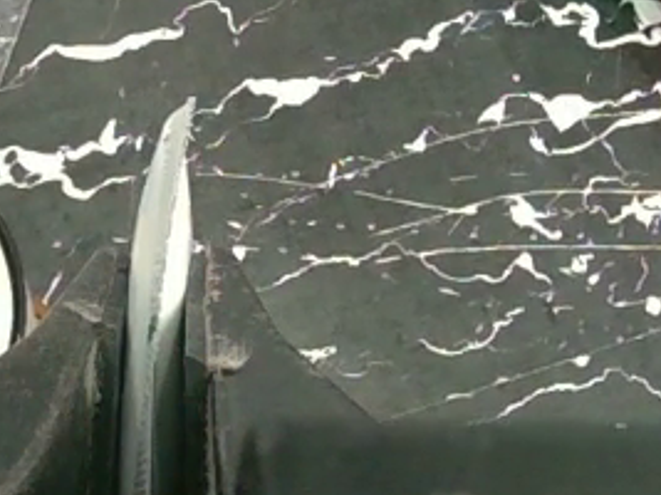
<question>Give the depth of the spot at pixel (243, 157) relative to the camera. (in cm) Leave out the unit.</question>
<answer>39.3</answer>
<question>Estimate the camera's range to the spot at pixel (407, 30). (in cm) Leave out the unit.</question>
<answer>42.2</answer>
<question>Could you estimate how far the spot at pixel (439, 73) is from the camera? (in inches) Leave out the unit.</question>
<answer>16.5</answer>
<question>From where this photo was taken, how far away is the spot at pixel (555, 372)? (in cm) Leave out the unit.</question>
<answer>39.1</answer>
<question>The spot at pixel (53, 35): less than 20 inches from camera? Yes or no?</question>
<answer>yes</answer>
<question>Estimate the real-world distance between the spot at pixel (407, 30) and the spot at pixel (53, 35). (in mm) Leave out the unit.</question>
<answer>138</answer>
